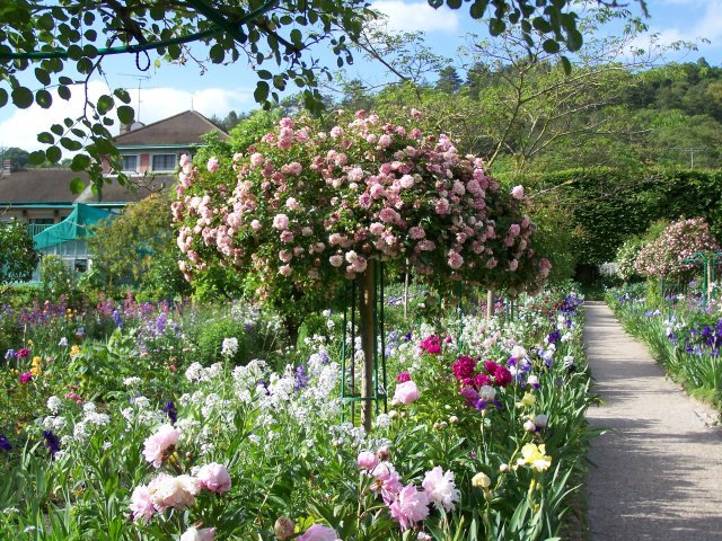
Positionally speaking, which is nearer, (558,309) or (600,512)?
(600,512)

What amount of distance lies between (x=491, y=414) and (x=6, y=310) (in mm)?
6866

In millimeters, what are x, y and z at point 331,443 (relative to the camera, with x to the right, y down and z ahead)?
(-122, 705, 3023)

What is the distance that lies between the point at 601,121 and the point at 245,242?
9462 mm

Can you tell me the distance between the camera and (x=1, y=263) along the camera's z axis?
12.4 metres

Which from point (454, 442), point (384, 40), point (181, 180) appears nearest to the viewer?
point (454, 442)

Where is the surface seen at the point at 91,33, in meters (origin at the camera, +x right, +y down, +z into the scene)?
(-0.92, -0.81, 2.54)

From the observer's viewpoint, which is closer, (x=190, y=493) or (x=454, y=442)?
(x=190, y=493)

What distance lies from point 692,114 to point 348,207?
32.6m

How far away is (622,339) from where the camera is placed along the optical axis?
12492 mm

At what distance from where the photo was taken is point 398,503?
6.80ft

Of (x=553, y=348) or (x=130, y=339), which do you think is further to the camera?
(x=130, y=339)

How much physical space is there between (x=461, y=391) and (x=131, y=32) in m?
2.36

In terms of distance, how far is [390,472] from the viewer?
217 cm

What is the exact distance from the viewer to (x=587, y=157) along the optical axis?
15641 mm

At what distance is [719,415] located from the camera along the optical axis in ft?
21.2

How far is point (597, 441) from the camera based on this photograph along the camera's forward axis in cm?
574

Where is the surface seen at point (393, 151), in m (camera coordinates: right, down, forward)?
(0.18, -0.65, 4.05)

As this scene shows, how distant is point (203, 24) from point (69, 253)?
61.8ft

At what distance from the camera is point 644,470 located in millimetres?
4965

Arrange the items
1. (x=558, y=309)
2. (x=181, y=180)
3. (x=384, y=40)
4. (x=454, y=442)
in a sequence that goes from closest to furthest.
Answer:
(x=454, y=442) → (x=181, y=180) → (x=384, y=40) → (x=558, y=309)

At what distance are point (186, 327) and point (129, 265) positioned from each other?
345 inches

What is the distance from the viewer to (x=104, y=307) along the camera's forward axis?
33.8 ft
